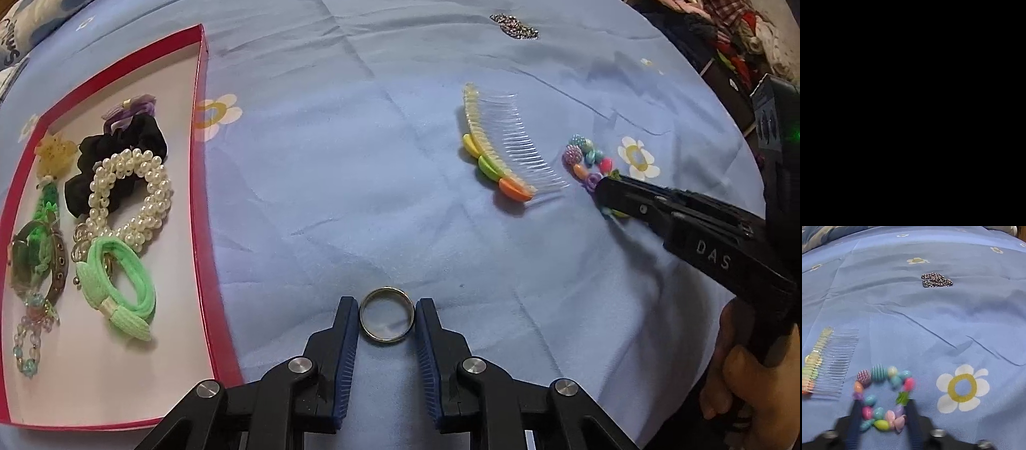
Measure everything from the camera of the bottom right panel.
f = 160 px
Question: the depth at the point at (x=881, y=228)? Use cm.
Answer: The depth is 66.2 centimetres.

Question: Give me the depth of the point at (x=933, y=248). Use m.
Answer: Maybe 0.395 metres.

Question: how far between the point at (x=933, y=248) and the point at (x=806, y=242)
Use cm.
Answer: Close to 75.1 centimetres.

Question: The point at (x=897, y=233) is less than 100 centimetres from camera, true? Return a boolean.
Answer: true

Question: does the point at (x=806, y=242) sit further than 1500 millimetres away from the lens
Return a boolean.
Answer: false

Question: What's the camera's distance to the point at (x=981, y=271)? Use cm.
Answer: 29.2 centimetres, roughly.

